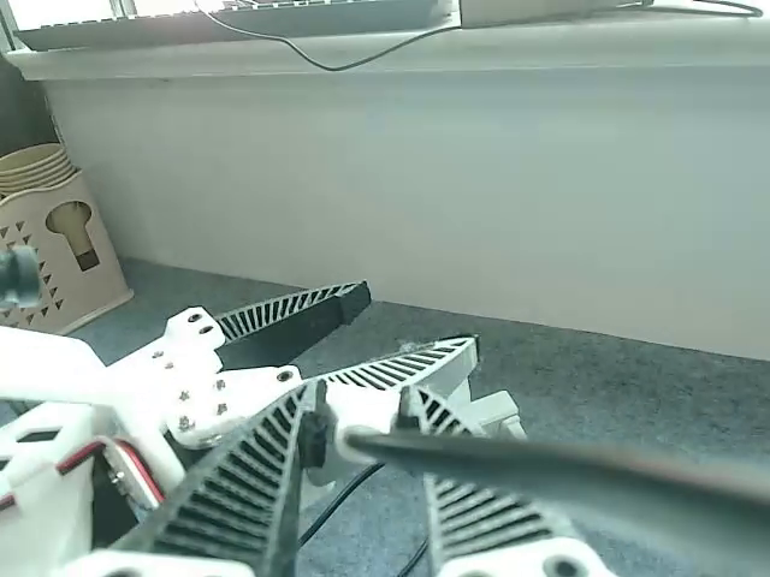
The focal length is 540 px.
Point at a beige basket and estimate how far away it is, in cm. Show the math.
Pixel: (81, 275)
Endpoints: (18, 192), (74, 328)
Size in the image = sqrt((74 - 18)^2 + (328 - 192)^2) = 147 px
True size: about 15.0 cm
Distance from the camera = focal length * true size / size in the image = 540 * 15.0 / 147 = 55.1 cm
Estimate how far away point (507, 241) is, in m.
0.497
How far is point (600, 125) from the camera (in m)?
0.420
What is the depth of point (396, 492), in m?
0.372
